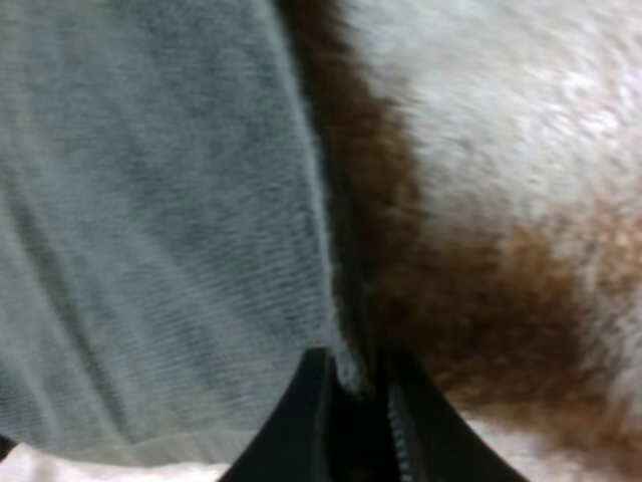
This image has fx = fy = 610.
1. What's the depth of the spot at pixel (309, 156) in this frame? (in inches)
4.8 in.
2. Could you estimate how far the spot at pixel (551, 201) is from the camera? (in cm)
11.7 cm.
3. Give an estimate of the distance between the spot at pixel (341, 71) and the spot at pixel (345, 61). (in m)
0.004 m.
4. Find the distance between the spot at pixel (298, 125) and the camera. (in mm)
121 mm.
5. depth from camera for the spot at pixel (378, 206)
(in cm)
12.2 cm.
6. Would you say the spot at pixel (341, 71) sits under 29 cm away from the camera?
Yes.
